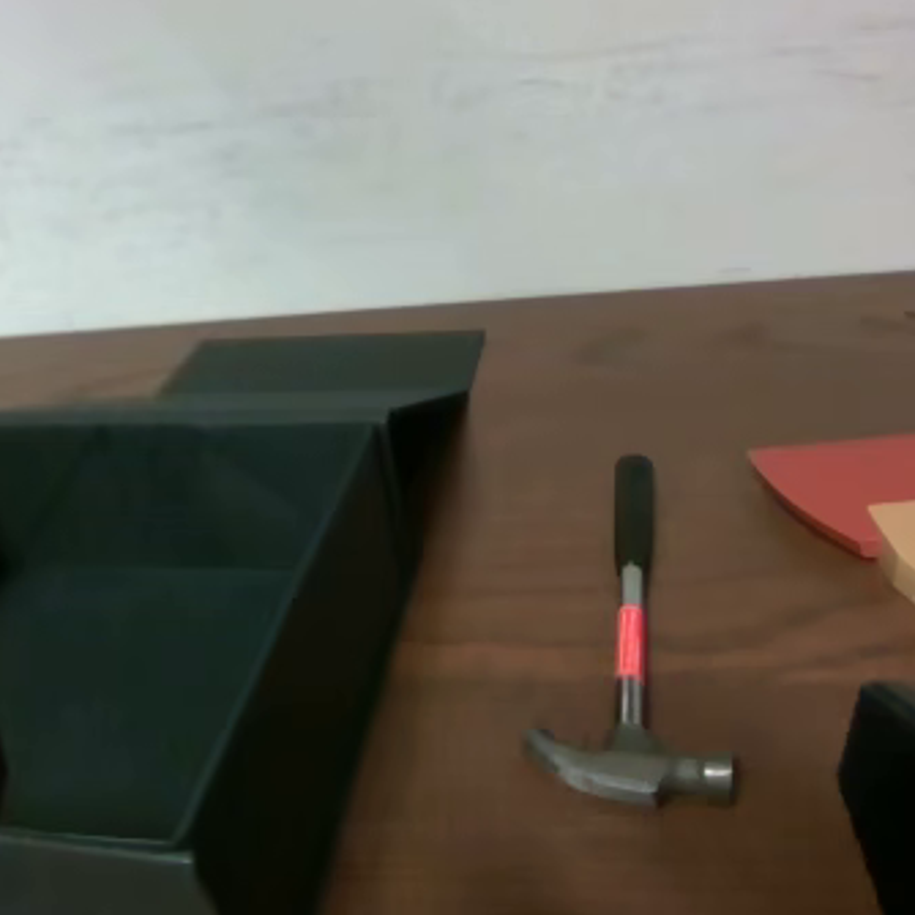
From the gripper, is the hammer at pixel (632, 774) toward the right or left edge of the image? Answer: right
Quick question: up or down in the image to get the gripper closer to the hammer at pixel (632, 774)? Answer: down
